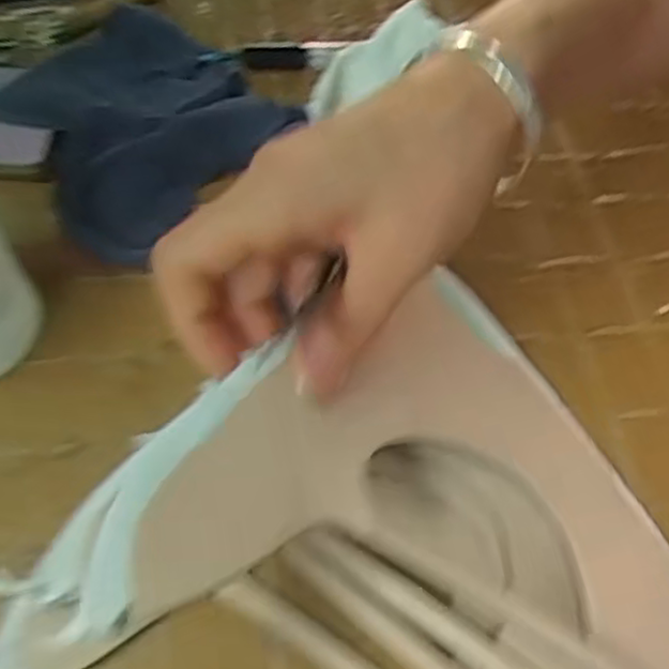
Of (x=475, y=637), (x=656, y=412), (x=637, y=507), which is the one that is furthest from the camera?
(x=656, y=412)

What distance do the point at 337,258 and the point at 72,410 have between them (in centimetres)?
14.0

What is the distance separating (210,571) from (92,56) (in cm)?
30.8

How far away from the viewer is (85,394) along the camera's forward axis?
316 mm

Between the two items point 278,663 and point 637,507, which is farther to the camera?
point 637,507

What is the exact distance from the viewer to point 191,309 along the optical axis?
237 mm

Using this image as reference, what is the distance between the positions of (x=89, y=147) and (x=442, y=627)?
26.7cm

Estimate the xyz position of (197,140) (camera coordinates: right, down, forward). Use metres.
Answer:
(-0.067, -0.095, 0.371)

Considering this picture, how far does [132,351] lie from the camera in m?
0.325

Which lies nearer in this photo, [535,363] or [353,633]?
[353,633]

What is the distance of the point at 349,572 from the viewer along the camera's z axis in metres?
0.267

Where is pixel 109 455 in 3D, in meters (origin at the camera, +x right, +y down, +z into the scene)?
(-0.089, 0.048, 0.301)

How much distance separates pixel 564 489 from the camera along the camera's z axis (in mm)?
287

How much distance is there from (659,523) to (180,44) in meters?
0.331

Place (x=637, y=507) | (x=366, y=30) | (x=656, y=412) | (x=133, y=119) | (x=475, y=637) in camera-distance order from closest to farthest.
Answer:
(x=475, y=637) → (x=637, y=507) → (x=656, y=412) → (x=133, y=119) → (x=366, y=30)

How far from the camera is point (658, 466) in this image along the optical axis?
307 mm

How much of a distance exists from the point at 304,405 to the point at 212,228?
2.45 inches

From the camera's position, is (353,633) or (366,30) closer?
(353,633)

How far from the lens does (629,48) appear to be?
0.972 feet

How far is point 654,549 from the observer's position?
27.8 centimetres

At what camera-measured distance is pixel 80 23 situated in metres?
0.429

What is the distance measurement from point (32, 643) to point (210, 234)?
0.149 m

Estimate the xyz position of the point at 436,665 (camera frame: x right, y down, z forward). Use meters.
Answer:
(0.034, 0.111, 0.255)
